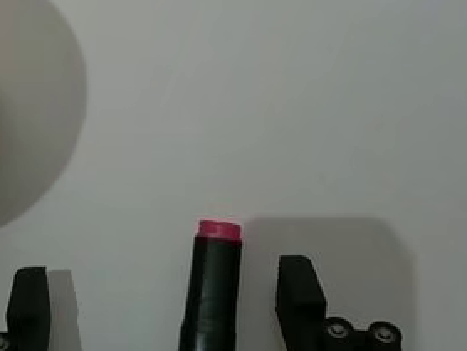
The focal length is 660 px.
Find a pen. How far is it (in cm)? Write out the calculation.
Pixel: (210, 319)
Edge pixels: (184, 319), (235, 325)
Apparent size = √((235 − 184)² + (325 − 319)²) = 51 px
Real size ≈ 1.4 cm
Distance = focal length × real size ÷ apparent size = 660 × 1.4 ÷ 51 = 18.1 cm
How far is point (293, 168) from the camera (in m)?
0.215
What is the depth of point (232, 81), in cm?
22.2
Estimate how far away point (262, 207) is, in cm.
21.2
